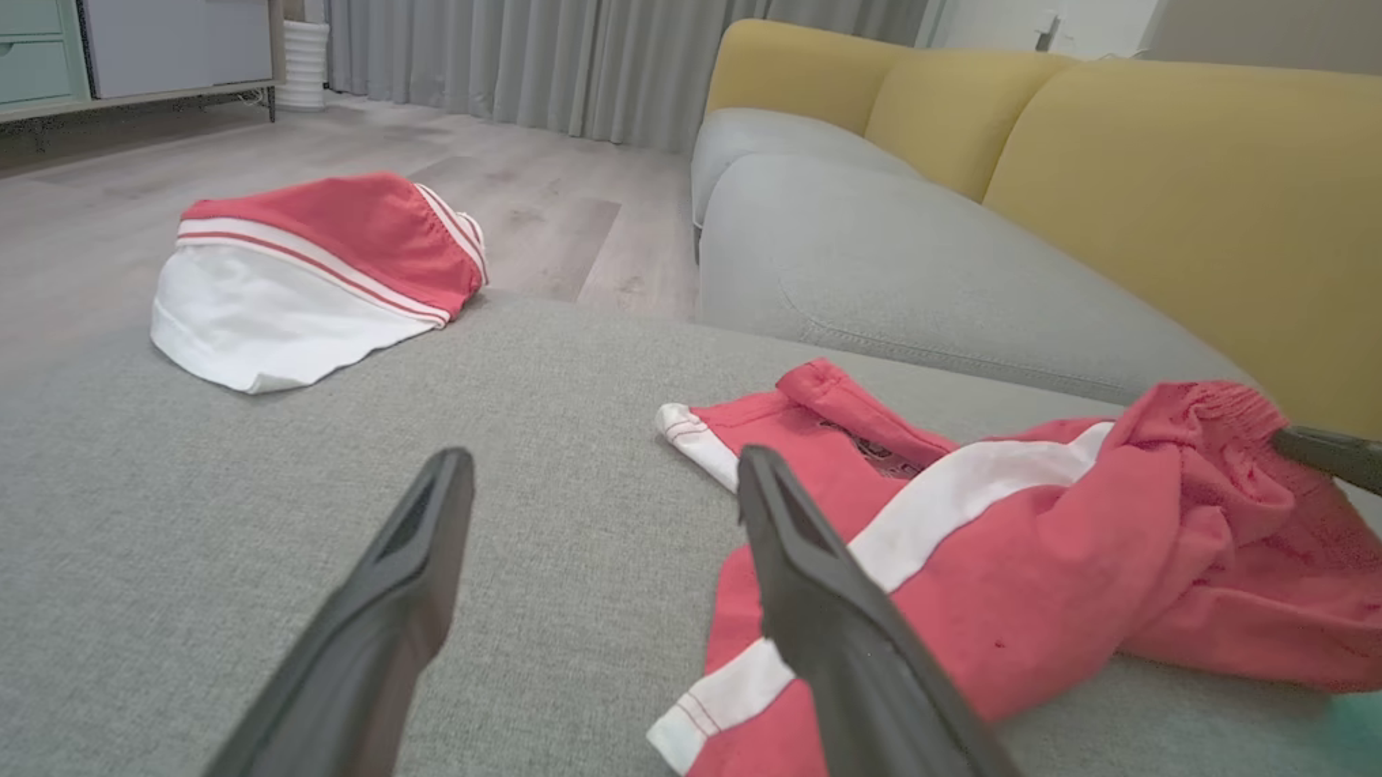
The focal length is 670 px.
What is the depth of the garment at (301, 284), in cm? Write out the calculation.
Actual size ≈ 19.5 cm
Edge pixels: (154, 310), (483, 253)
Apparent size = √((483 - 154)² + (310 - 253)²) = 334 px
Depth = focal length · actual size / apparent size = 670 · 19.5 / 334 = 39.1 cm
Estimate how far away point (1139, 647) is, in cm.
22.8
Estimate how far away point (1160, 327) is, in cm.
74.3
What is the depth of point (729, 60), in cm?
261.3
